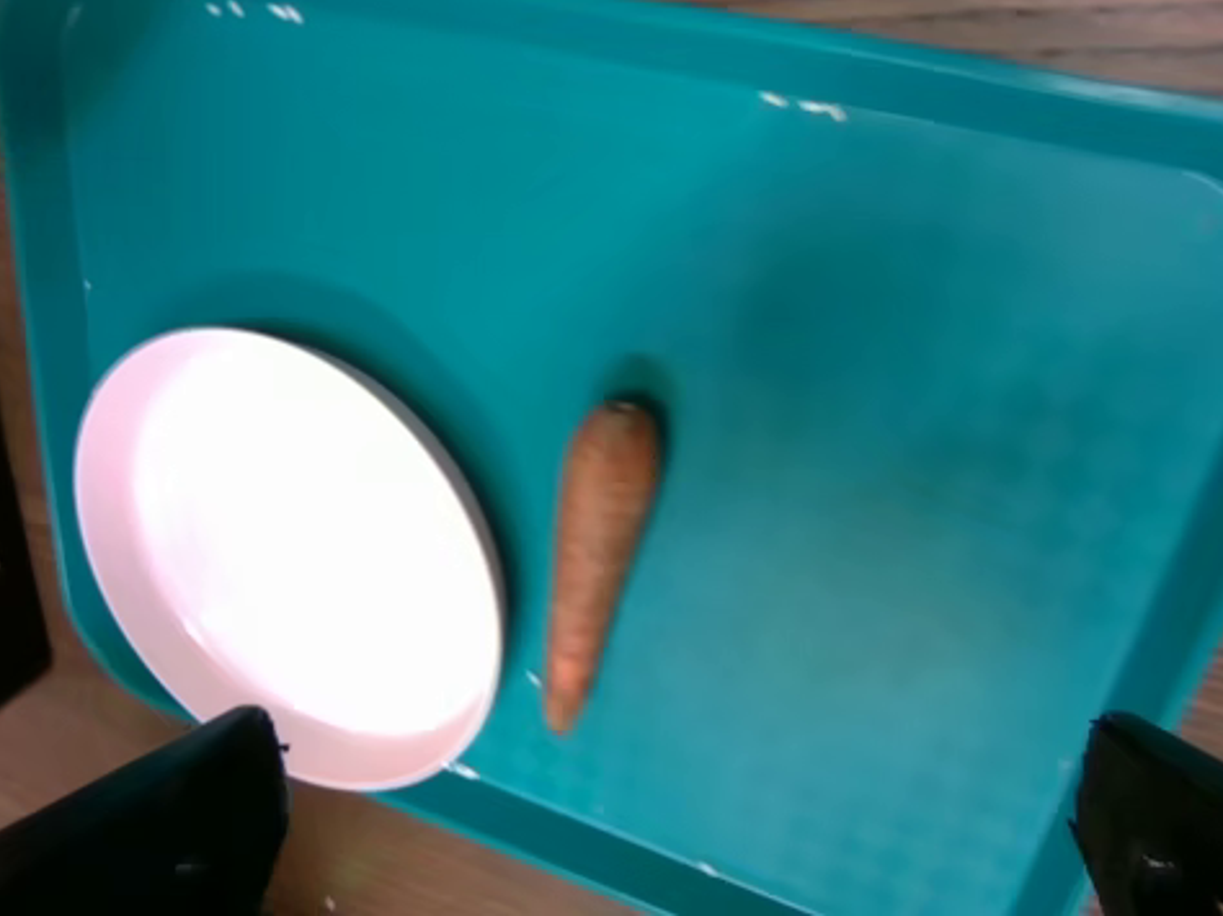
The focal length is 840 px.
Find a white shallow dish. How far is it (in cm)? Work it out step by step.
Location: (282, 525)
Edge pixels: (110, 372), (473, 735)
Size in the image = sqrt((473 - 110)^2 + (735 - 372)^2) = 513 px
Actual size ≈ 18.6 cm
Depth = focal length * actual size / size in the image = 840 * 18.6 / 513 = 30.5 cm
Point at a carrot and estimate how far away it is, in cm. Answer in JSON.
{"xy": [615, 452], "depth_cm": 24.6}
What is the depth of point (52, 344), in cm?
32.1
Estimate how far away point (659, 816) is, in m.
0.32
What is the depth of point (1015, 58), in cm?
20.7
